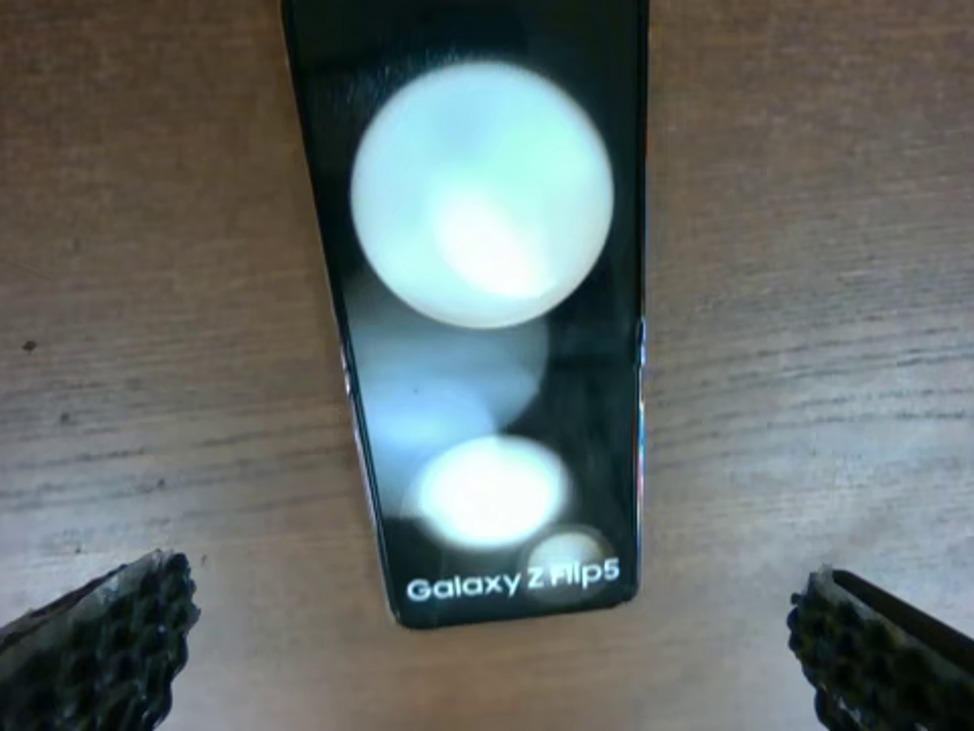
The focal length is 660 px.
How deep is the phone at (473,98) relative to the fingertips, in the gripper's pointing direction? (in millimetres)
73mm

Determine the left-right offset of the phone at (473,98) from the fingertips. (in millimetres)
Left: 6mm

